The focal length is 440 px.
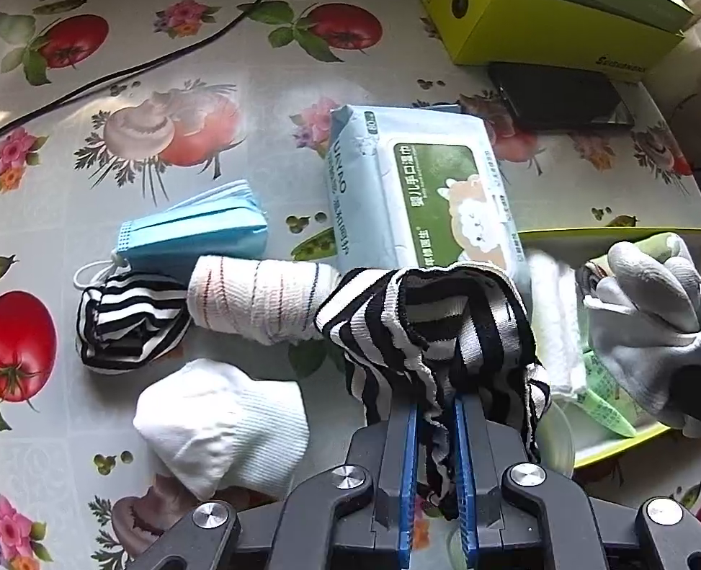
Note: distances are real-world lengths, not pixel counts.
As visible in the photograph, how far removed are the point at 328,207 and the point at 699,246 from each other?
35.6cm

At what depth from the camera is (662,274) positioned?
0.376 ft

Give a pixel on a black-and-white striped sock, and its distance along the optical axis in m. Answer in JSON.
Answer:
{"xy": [433, 327], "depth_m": 0.109}

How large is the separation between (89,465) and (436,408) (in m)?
0.213

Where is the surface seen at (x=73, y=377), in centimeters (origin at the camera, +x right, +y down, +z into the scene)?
(-16.5, 5.3, 21.9)

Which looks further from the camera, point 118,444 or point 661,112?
point 661,112

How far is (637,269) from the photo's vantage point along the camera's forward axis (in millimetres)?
117

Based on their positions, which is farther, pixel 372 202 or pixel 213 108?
pixel 213 108

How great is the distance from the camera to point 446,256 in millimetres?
211

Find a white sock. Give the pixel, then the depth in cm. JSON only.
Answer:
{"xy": [217, 428], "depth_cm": 19.7}

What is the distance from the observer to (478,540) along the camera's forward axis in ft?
0.210

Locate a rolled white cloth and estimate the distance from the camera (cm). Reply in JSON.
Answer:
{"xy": [261, 297], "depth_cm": 21.3}

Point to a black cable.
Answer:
[109,77]

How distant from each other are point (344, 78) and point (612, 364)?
0.280 meters

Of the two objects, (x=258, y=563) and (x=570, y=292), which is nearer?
(x=258, y=563)

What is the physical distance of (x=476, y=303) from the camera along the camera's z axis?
0.359 feet

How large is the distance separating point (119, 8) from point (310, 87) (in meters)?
0.210

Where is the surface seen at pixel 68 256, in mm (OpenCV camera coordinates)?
(-180, -17, 239)

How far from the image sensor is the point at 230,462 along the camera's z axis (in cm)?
19.8

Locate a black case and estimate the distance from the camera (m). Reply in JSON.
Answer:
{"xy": [559, 95], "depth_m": 0.357}

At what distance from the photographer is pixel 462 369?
0.106 metres

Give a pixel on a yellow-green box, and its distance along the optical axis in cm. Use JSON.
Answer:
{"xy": [539, 2], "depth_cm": 28.3}

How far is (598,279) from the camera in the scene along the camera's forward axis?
27.4 centimetres
